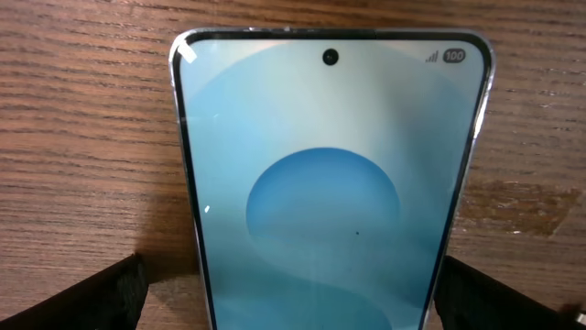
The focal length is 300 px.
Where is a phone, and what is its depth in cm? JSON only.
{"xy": [330, 115], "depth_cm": 7.3}
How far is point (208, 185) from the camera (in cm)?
8.0
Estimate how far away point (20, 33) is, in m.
0.070
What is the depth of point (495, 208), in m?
0.088
